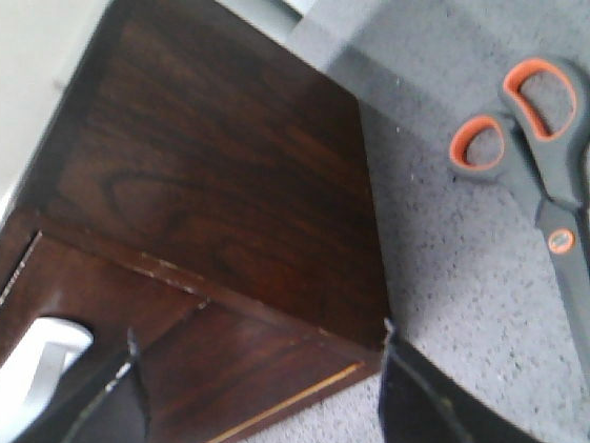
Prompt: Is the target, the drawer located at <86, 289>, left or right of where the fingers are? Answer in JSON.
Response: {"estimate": "left"}

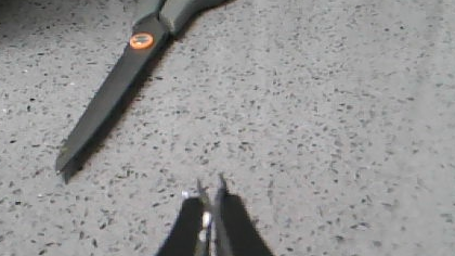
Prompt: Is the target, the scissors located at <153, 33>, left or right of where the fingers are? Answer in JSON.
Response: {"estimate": "left"}

